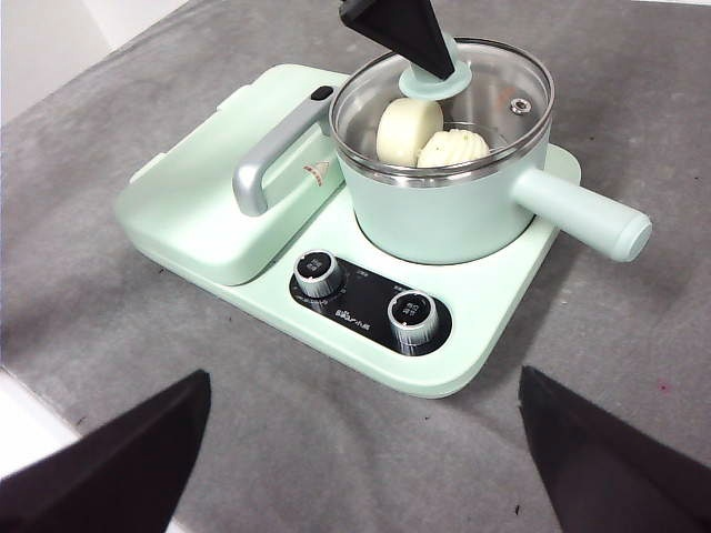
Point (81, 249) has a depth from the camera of 55.0 centimeters.
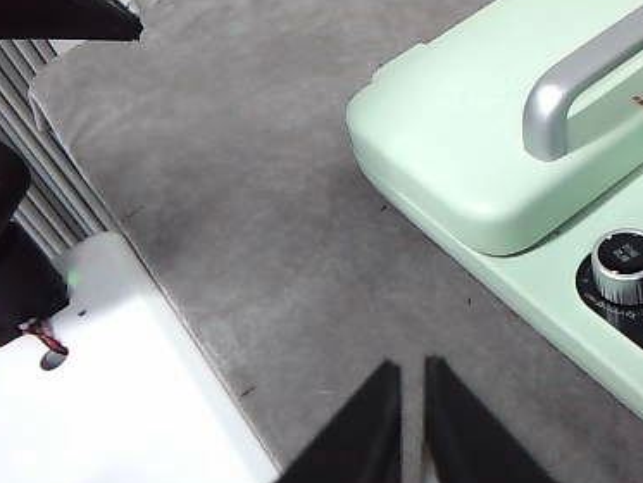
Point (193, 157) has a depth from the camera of 65.6 centimeters.
